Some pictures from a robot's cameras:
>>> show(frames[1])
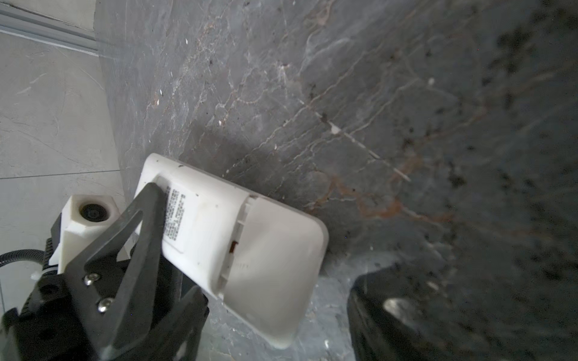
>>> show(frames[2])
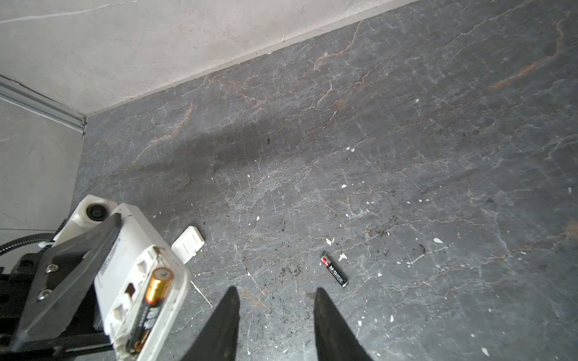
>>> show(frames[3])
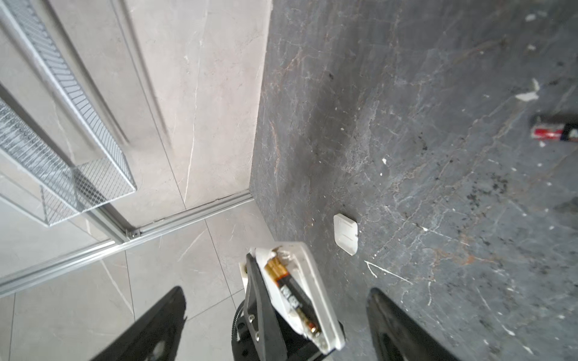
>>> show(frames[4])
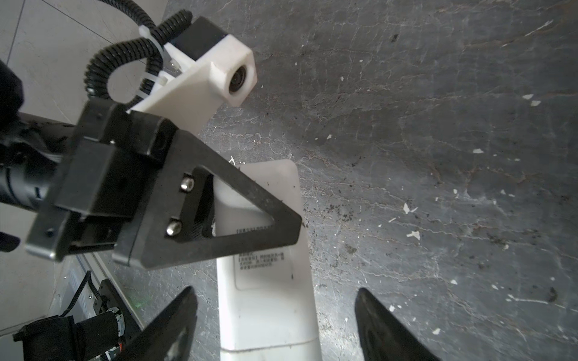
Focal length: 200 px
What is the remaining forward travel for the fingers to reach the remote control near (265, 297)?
Approx. 0.9 centimeters
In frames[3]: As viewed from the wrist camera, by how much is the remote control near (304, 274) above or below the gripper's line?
0.1 centimeters up
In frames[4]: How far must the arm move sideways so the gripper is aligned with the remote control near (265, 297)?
0.5 centimeters left
